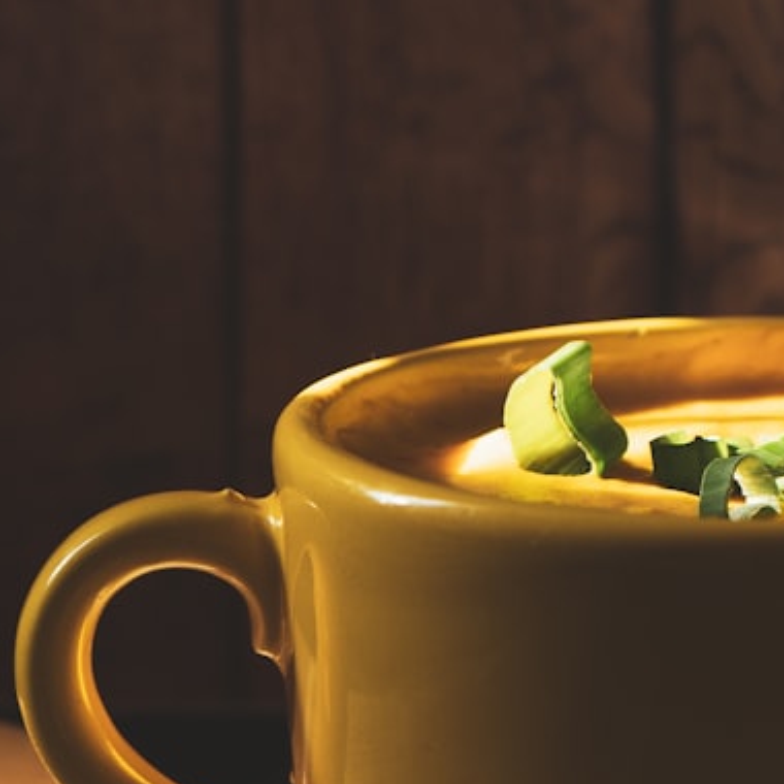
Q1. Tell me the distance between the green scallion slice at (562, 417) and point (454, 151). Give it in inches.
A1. 7.9 in

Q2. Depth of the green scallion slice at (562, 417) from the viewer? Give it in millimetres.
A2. 277 mm

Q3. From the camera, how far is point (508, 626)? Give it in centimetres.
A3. 23.8 cm

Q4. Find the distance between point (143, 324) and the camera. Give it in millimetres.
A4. 473 mm

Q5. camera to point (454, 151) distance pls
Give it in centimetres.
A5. 47.3 cm

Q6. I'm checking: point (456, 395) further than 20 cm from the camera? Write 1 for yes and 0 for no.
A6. 1

